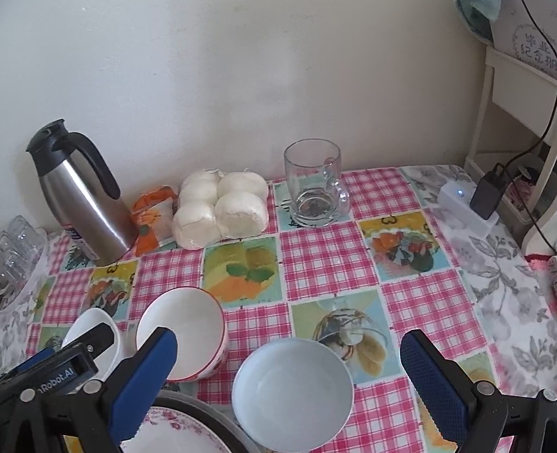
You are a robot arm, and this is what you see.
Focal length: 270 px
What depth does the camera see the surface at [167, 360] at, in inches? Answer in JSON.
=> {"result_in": 3.6}
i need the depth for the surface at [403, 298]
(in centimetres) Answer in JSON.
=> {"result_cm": 31.2}
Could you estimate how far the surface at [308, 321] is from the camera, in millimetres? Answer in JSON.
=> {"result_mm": 314}
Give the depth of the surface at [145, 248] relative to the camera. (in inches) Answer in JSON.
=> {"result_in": 16.4}
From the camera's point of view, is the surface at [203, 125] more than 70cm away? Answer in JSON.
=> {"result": false}
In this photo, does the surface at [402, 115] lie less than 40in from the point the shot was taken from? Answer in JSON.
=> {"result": true}
